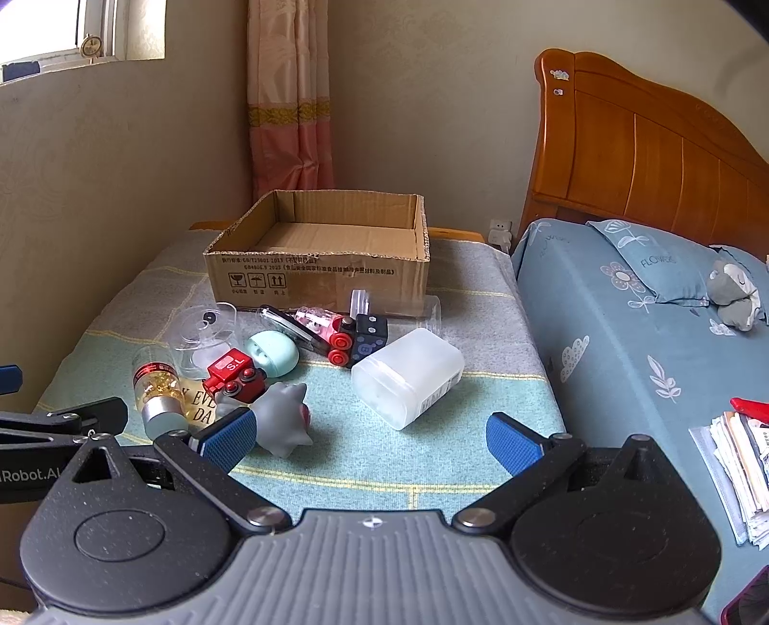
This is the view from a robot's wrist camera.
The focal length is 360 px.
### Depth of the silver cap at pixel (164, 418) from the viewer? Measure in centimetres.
24.7cm

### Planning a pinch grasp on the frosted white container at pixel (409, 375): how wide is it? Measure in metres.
0.065m

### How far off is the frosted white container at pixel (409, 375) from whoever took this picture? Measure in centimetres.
28.7cm

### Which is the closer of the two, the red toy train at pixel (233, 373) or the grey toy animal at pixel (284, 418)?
the grey toy animal

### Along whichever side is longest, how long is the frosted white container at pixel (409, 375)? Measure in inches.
3.6in

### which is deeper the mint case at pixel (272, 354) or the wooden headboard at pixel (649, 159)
the wooden headboard

